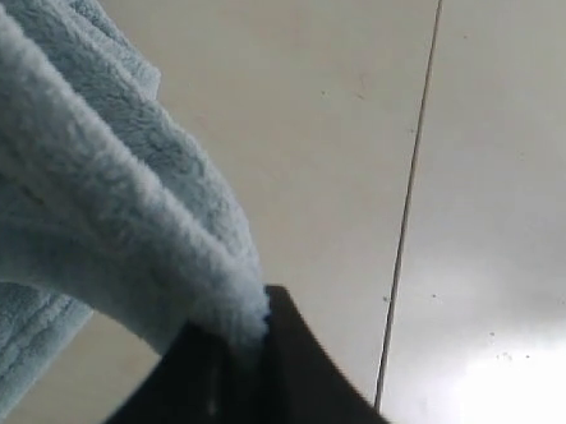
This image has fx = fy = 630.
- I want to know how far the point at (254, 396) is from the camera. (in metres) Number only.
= 0.103
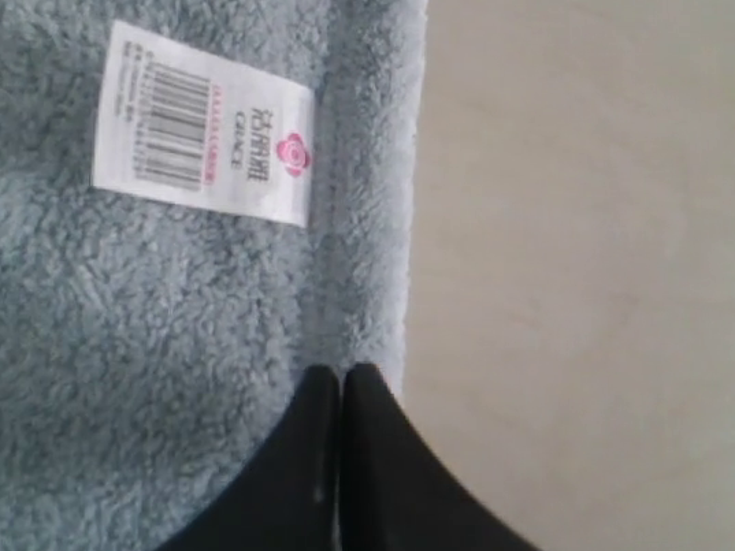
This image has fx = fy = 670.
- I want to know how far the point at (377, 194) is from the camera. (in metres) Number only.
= 0.142
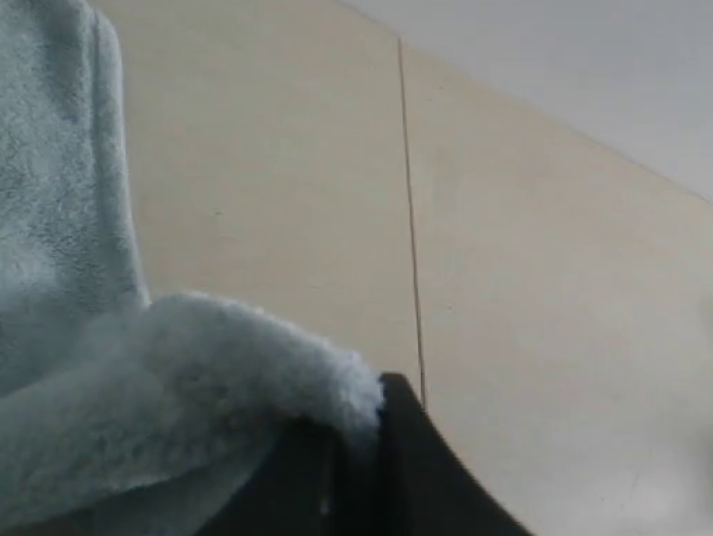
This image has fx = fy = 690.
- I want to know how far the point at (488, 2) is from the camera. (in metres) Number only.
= 0.692
